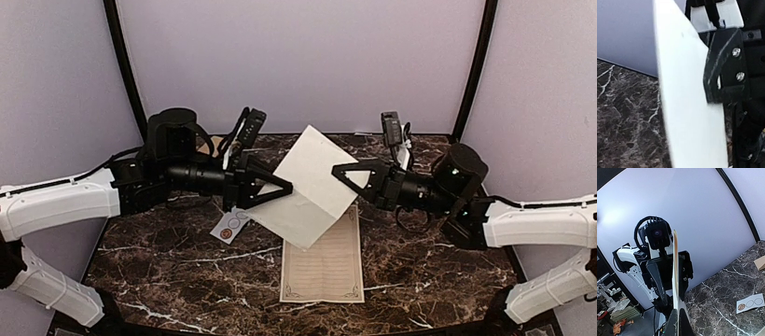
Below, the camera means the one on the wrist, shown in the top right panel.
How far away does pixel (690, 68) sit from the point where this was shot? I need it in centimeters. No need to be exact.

11cm.

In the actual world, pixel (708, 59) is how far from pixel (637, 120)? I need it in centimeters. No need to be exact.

42cm.

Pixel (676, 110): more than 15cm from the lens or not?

No.

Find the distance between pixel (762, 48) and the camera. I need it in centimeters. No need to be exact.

19cm.

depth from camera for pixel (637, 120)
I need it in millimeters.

539mm.

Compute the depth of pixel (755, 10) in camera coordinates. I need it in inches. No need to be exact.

10in.

